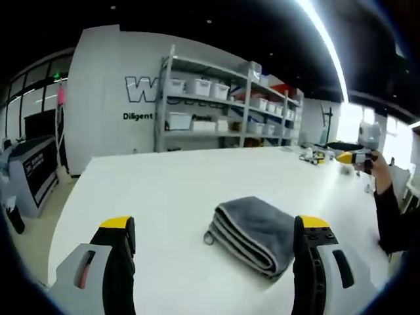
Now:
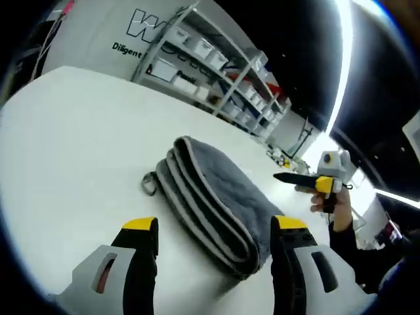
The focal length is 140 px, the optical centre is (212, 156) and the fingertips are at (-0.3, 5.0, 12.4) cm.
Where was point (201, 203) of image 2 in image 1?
[240, 241]
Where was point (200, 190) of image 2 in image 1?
[237, 234]
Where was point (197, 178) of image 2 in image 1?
[234, 228]
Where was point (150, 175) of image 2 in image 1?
[207, 233]
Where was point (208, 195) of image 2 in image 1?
[242, 236]
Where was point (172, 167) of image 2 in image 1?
[218, 225]
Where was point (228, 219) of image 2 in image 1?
[256, 247]
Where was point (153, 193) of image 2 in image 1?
[212, 243]
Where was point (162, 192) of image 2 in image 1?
[217, 241]
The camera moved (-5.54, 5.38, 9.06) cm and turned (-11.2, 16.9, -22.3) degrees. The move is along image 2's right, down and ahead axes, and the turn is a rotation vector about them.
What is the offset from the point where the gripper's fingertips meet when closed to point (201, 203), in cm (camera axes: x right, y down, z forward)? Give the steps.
Same point in image 1: (240, 241)
Lens distortion: large, but it has little effect on this depth
Corrected for the turn = (240, 241) rotated by (11.2, -16.9, 22.3) degrees = (172, 205)
Parallax in x = 172 - 201 = -29 px
Pixels from centre = 172 - 212 = -40 px
Depth = (focal length * move right - pixels from centre * move ahead) / parallax = (140 * (-5.54) - (-40) * 9.06) / (-29) = (-775.6 - (-362.4)) / (-29) = -413.2 / (-29) = 14.2 cm
Right of the camera = (x - centre x) * depth / focal length = (201 - 212) * 14.2 / 140 = -1.1 cm
Down from the camera = (y - centre y) * depth / focal length = (203 - 156) * 14.2 / 140 = 4.8 cm
From the fingertips = (right, down, depth) - fingertips = (-1.1, 4.8, 14.2) - (-0.3, 5.0, 12.4) = (-0.8, -0.2, 1.8) cm
Between the fingers? no
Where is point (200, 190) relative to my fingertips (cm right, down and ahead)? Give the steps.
Same point in image 1: (237, 234)
Lens distortion: large, but it has little effect on this depth
Corrected for the turn = (237, 234) rotated by (11.2, -16.9, 22.3) degrees = (171, 198)
Parallax in x = 171 - 200 = -29 px
Pixels from centre = 171 - 212 = -41 px
Depth = (focal length * move right - pixels from centre * move ahead) / parallax = (140 * (-5.54) - (-41) * 9.06) / (-29) = (-775.6 - (-371.46)) / (-29) = -404.14 / (-29) = 13.9 cm
Right of the camera = (x - centre x) * depth / focal length = (200 - 212) * 13.9 / 140 = -1.2 cm
Down from the camera = (y - centre y) * depth / focal length = (190 - 156) * 13.9 / 140 = 3.4 cm
From the fingertips = (right, down, depth) - fingertips = (-1.2, 3.4, 13.9) - (-0.3, 5.0, 12.4) = (-0.9, -1.6, 1.5) cm
Between the fingers? no
